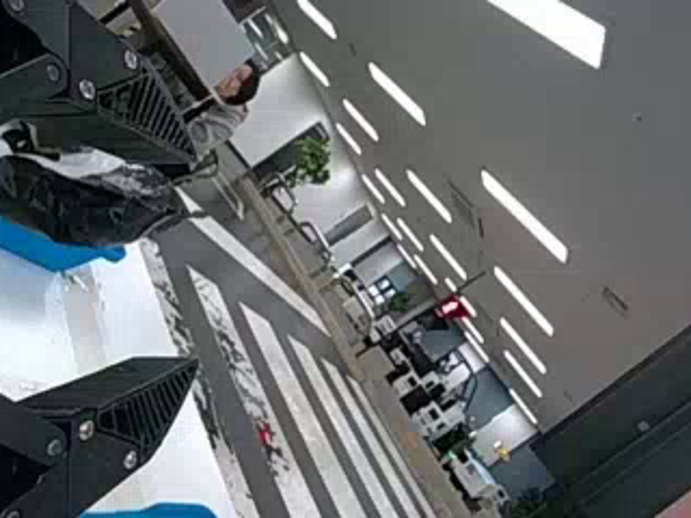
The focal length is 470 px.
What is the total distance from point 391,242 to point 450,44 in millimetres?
4382

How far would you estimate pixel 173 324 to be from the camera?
2.666 metres

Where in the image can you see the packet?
(74, 199)

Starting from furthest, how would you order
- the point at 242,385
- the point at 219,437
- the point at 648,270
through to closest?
1. the point at 648,270
2. the point at 242,385
3. the point at 219,437

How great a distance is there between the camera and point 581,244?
4.006m

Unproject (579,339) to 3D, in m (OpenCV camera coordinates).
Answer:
(2.788, 0.964, 5.501)

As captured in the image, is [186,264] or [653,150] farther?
[186,264]

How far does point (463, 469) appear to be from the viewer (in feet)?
28.034

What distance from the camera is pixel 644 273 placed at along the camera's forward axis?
3.384 meters

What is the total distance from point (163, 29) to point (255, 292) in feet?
10.659

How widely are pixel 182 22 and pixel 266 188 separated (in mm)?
5887

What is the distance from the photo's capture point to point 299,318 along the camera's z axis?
5990 mm

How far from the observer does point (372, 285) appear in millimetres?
7885

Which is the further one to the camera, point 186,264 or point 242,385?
point 186,264

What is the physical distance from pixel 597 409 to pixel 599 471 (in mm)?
222

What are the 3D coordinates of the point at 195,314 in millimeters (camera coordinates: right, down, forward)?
(-966, 355, 3043)

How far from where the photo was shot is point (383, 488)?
14.313 ft

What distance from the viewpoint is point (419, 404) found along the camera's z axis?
8860 millimetres
